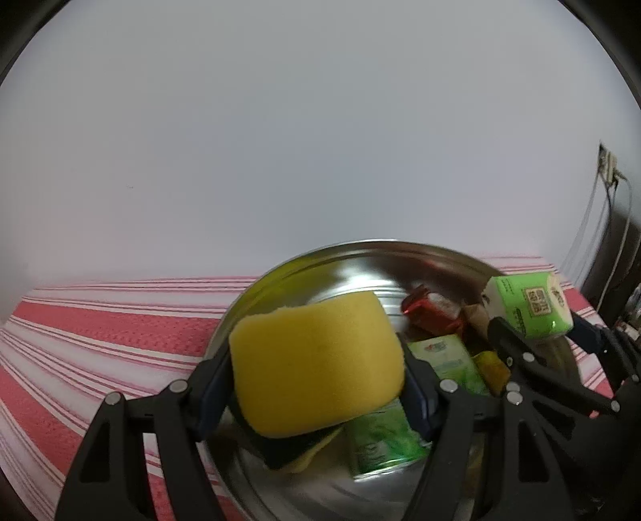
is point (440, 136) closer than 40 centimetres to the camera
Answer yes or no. yes
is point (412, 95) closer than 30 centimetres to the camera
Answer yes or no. yes
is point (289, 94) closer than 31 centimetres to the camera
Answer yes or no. yes
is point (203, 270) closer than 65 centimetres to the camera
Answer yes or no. yes
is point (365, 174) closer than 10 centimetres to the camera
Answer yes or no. no
